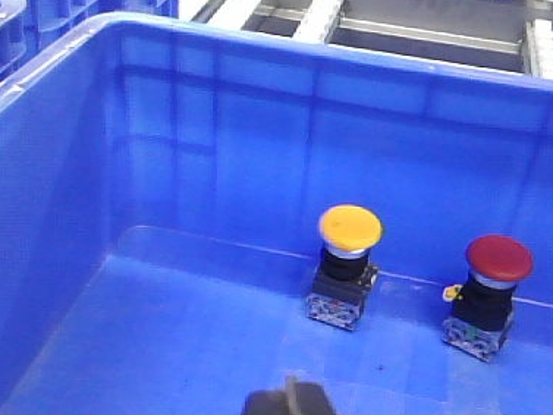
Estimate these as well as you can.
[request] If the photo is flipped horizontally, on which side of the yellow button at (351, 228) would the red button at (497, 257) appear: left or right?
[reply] left
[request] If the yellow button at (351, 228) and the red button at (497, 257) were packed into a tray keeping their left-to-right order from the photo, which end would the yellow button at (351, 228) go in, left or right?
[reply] left
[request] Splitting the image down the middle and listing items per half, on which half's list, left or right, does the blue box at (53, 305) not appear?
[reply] right
